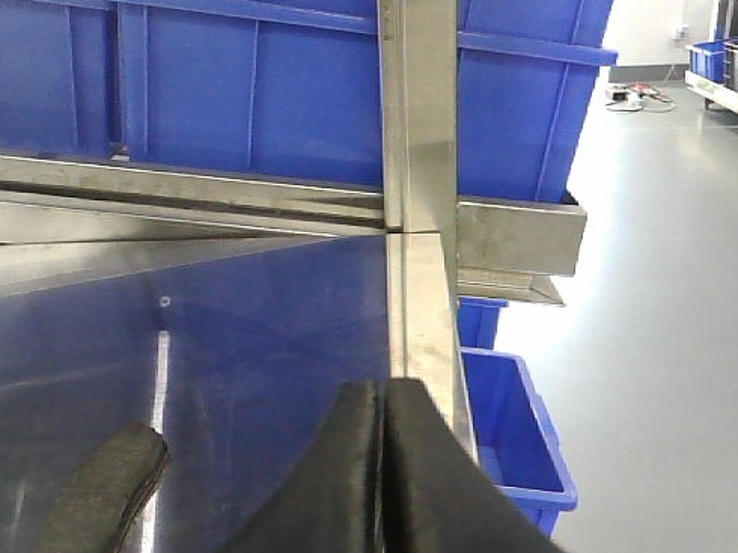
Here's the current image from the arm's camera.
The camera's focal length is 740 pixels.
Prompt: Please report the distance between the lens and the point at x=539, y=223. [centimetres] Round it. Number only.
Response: 72

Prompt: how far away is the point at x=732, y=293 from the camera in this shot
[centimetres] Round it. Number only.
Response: 219

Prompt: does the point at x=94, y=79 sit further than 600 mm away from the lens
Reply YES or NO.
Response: YES

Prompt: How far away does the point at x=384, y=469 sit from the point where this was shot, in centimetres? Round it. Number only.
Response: 11

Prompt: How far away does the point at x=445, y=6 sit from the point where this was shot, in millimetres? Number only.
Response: 586

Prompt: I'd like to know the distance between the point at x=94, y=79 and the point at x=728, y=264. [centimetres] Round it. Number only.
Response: 214

